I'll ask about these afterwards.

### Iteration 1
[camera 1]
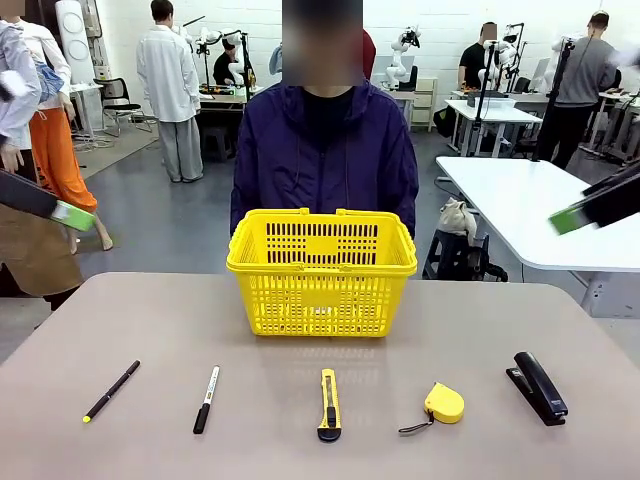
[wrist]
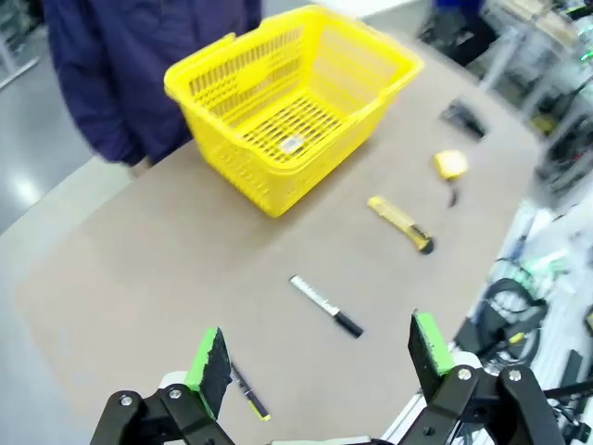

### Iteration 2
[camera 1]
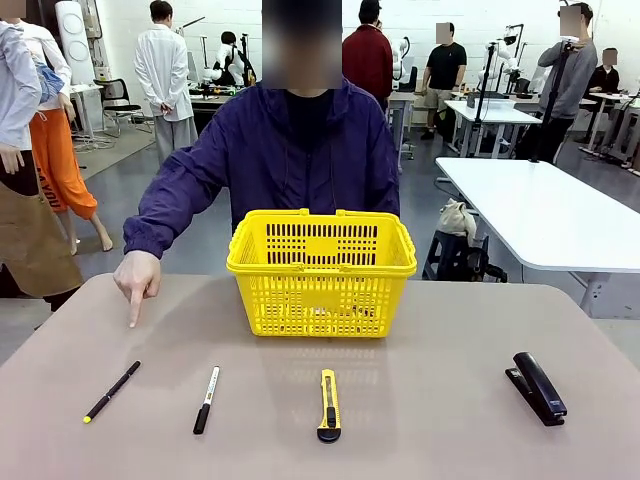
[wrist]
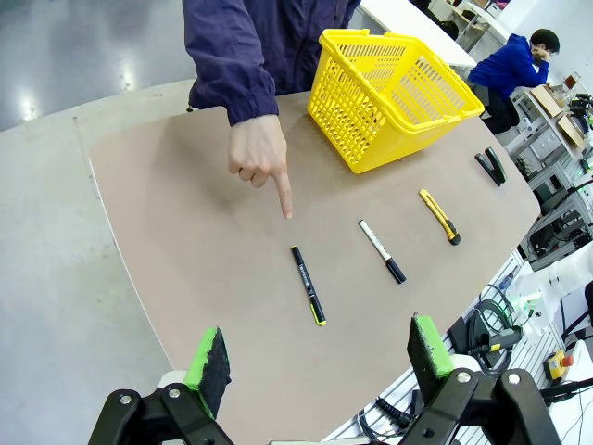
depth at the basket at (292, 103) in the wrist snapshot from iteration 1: 26.9 inches
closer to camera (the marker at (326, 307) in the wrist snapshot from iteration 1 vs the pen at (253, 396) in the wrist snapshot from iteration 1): the pen
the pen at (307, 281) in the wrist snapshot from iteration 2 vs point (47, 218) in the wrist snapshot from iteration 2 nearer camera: the pen at (307, 281) in the wrist snapshot from iteration 2
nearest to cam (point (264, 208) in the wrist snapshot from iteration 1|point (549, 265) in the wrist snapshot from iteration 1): point (264, 208) in the wrist snapshot from iteration 1
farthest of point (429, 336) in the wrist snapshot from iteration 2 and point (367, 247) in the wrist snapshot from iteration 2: point (367, 247) in the wrist snapshot from iteration 2
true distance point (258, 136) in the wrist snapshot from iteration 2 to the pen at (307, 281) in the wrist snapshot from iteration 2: 9.0 inches
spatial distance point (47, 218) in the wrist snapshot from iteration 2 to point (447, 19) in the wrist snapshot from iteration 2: 173.8 inches
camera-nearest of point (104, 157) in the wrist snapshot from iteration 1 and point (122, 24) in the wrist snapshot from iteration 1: point (122, 24) in the wrist snapshot from iteration 1
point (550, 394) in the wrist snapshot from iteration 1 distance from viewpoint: 18.6 inches
